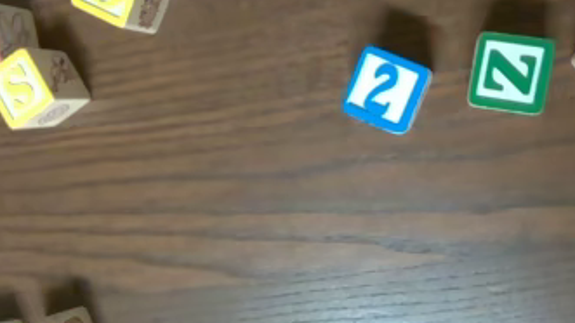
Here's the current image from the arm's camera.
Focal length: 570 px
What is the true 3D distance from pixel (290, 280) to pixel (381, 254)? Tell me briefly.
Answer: They're about 0.049 m apart.
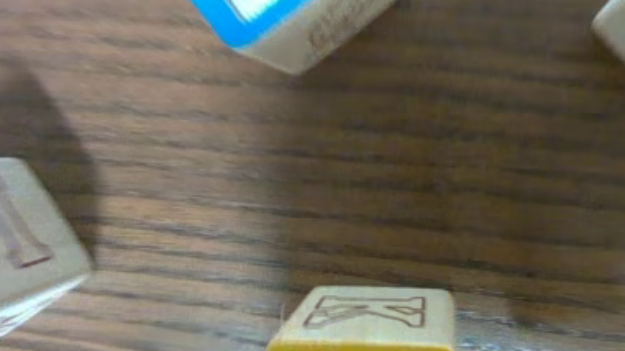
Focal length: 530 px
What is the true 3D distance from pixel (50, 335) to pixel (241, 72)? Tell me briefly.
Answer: They're about 0.073 m apart.
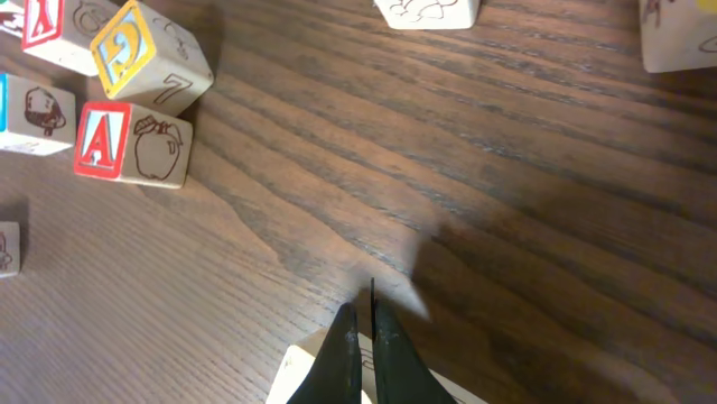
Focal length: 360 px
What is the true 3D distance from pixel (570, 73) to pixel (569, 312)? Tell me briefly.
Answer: They're about 0.070 m apart.
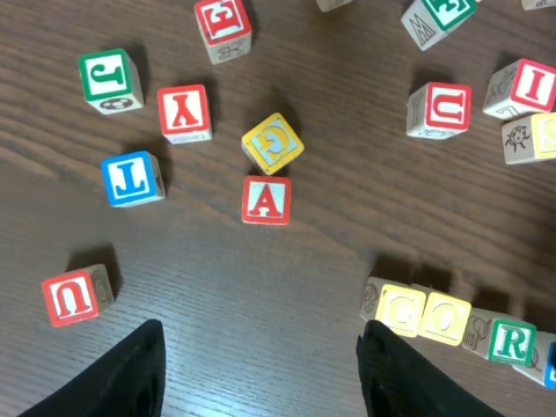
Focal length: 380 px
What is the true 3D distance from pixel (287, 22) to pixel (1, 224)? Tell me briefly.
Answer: They're about 0.249 m apart.
